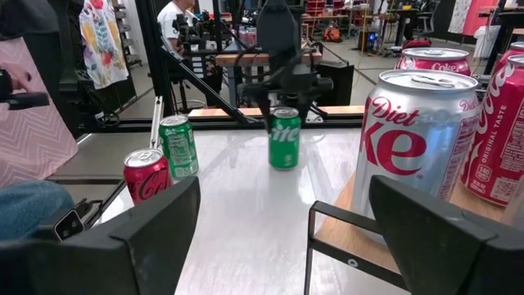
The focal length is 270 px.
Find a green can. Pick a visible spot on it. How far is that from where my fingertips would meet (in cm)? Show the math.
Where the fingertips would meet: at (289, 193), depth ≈ 10.9 cm
Green can: at (285, 143), depth ≈ 56.5 cm
Forward = object depth − fingertip depth = 56.5 − 10.9 = 45.6 cm
Right of the fingertips ≈ 3.6 cm
Down from the fingertips ≈ -2.9 cm
Straight-line distance = √(forward² + right² + down²) = √(45.6² + 3.6² + (-2.9)²) = 45.8 cm
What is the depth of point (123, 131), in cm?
84.3
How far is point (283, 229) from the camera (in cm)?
44.2
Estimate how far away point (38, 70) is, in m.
2.618
